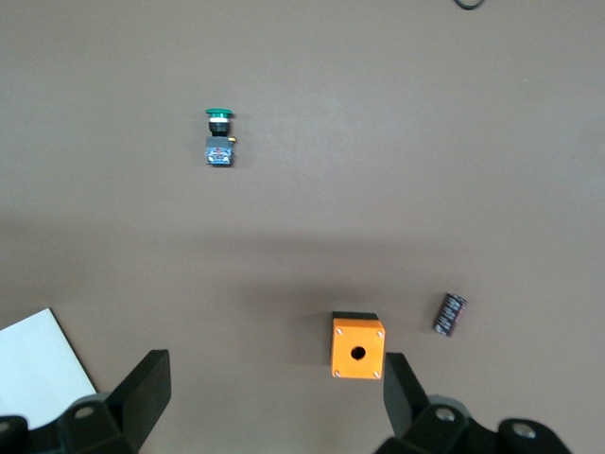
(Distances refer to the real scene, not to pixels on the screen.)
What's the distance between pixel (x=380, y=251) and pixel (x=180, y=129)?
35.7 cm
depth of pixel (x=18, y=166)
55.4 cm
At what distance from the camera does pixel (x=380, y=251) appear?
57.0 cm
Estimate the distance between the camera and pixel (x=249, y=375).
60.1 cm
So how far away from us is pixel (x=14, y=278) in this picture?
58.0 cm
